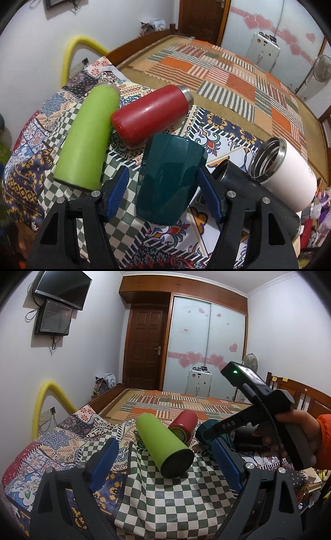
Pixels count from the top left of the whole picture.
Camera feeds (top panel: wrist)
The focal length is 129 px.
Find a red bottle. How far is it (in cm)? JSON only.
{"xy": [149, 115], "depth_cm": 16.1}
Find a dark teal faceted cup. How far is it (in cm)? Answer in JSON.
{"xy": [169, 182], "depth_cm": 10.7}
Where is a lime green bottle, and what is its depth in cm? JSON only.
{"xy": [86, 137], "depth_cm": 13.9}
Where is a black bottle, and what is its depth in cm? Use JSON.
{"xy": [242, 186], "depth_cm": 10.2}
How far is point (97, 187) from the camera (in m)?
0.136
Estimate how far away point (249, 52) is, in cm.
97.6
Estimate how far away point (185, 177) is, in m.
0.110
